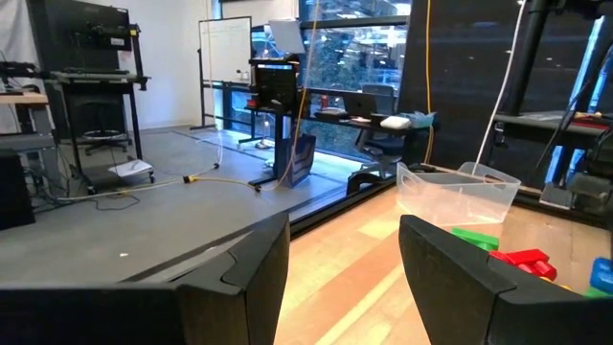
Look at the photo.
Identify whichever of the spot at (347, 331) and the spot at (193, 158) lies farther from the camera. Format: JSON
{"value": "spot at (193, 158)"}
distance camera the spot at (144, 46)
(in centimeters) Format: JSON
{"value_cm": 403}
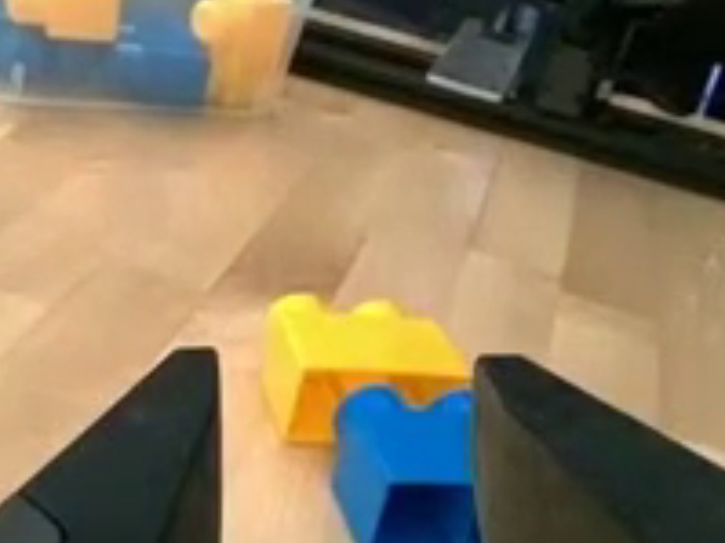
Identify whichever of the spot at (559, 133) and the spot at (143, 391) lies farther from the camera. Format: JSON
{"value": "spot at (559, 133)"}
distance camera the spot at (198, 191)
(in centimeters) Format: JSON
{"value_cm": 58}
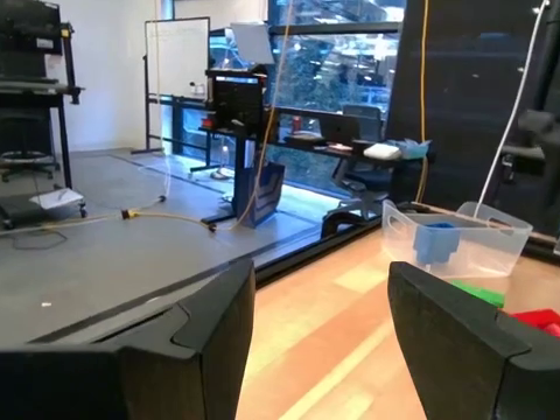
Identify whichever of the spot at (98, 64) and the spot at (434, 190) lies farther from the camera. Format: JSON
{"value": "spot at (98, 64)"}
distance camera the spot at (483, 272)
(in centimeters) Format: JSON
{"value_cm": 57}
